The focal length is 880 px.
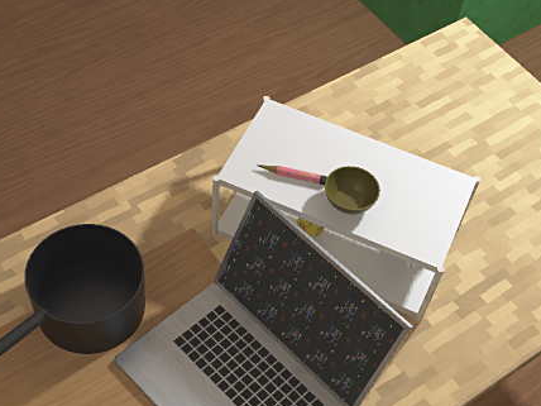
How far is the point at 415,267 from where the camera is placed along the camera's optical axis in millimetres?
1656

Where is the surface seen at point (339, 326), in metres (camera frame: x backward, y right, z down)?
(-1.444, 0.114, 0.205)

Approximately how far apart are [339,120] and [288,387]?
0.641 m

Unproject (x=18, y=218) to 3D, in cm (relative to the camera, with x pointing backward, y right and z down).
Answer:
(-250.3, -72.1, 4.3)

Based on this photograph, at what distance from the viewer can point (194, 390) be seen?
4.844 feet

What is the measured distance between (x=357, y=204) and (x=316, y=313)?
208mm

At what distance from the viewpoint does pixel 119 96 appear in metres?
2.809

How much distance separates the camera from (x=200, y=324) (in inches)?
61.09

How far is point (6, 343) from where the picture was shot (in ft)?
4.515

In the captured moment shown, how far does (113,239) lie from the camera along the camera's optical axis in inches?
61.39

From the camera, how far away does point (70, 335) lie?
1460mm

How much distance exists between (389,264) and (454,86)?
0.526m

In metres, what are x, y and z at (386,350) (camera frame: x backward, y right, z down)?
(-1.395, 0.185, 0.237)

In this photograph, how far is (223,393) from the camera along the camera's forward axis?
4.844ft

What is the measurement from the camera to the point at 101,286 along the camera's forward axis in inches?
62.72
